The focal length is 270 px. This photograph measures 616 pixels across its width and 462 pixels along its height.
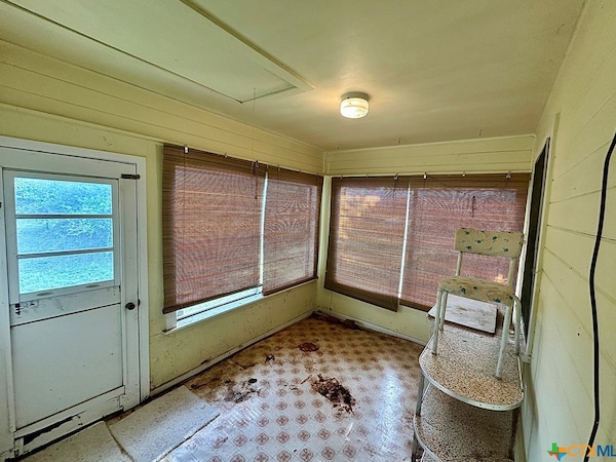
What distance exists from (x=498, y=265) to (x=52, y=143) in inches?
150

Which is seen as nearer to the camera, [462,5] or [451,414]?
[462,5]

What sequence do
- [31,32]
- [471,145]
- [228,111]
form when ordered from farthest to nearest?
[471,145] > [228,111] > [31,32]

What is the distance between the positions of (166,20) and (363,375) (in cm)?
307

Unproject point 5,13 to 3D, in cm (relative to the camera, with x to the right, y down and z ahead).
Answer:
(-138, -99, 124)

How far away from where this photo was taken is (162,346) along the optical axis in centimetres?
236

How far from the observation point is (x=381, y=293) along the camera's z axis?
3543 mm

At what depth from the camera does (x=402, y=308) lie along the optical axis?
135 inches

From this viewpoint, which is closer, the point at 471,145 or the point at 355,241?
the point at 471,145

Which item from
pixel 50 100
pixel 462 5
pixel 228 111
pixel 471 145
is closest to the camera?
pixel 462 5

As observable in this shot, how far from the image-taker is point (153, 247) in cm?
220

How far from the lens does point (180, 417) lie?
2108 millimetres

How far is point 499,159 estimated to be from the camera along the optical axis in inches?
107

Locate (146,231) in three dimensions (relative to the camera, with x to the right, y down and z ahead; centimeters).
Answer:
(-127, 0, 214)

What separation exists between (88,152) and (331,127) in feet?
6.55

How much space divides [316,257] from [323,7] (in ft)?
10.6

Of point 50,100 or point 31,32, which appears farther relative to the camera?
point 50,100

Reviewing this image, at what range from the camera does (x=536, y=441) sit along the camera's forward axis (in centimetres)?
121

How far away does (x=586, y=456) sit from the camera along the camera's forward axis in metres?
0.62

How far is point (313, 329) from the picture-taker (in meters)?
3.67

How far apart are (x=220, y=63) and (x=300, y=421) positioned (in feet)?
8.32

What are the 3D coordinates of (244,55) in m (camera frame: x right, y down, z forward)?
(-0.34, -0.93, 1.43)

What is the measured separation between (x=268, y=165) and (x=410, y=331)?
2.67 metres
